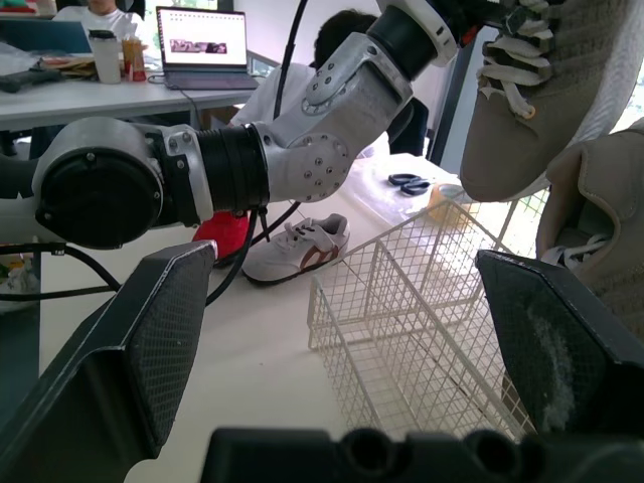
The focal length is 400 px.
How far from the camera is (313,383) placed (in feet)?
1.25

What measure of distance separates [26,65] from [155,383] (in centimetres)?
146.5

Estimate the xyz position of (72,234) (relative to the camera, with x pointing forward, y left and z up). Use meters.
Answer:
(0.220, 0.139, 0.002)

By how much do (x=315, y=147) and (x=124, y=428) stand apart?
232 mm

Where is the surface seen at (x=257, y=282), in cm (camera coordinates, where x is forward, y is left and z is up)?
(49.9, 8.0, -5.6)

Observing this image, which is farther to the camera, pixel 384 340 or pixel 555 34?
pixel 384 340

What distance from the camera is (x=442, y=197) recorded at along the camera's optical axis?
2.172 ft

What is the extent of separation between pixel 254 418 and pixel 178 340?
12.11 inches

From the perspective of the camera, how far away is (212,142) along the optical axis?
260 millimetres

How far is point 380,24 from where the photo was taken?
0.27 m

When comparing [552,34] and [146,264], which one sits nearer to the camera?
[146,264]

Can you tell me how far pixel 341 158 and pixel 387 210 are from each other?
0.39 metres

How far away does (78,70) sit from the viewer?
1.22 m

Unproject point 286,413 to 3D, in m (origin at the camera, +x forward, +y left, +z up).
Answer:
(0.354, 0.031, -0.159)

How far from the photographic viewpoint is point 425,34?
0.26m

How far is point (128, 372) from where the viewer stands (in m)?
0.06

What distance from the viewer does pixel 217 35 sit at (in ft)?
4.49

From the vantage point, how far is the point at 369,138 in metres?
0.28

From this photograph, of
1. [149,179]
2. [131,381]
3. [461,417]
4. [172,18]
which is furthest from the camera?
[172,18]

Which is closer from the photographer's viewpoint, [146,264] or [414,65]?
[146,264]

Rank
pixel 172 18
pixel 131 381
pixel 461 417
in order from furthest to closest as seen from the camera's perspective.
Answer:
pixel 172 18 → pixel 461 417 → pixel 131 381

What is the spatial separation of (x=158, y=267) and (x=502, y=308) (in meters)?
0.07

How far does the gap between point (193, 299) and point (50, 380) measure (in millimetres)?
35
